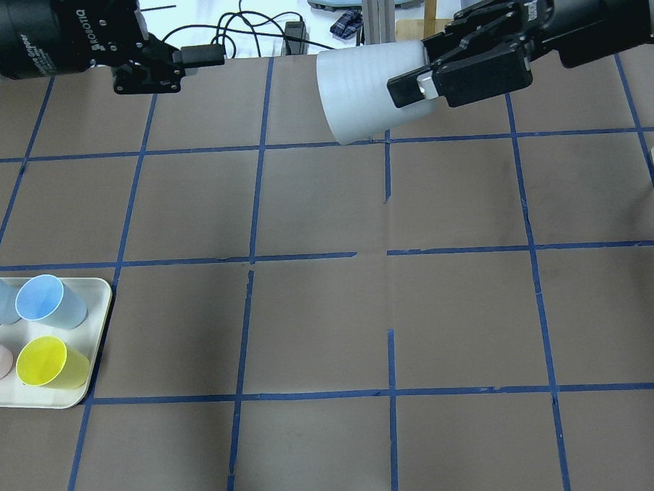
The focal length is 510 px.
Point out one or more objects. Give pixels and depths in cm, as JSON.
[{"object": "blue cup near yellow", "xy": [42, 297], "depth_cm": 83.8}, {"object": "yellow plastic cup", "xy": [44, 361], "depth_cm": 80.0}, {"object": "cream plastic tray", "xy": [1, 343], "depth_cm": 84.8}]
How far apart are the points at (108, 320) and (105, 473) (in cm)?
24.5
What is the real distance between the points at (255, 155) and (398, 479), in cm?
63.7
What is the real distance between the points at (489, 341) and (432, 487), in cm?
23.3
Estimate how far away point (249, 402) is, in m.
0.795
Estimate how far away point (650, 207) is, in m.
0.895
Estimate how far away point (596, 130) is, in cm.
96.4
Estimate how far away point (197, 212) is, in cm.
94.1
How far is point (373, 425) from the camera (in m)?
0.767
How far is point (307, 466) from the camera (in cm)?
74.7
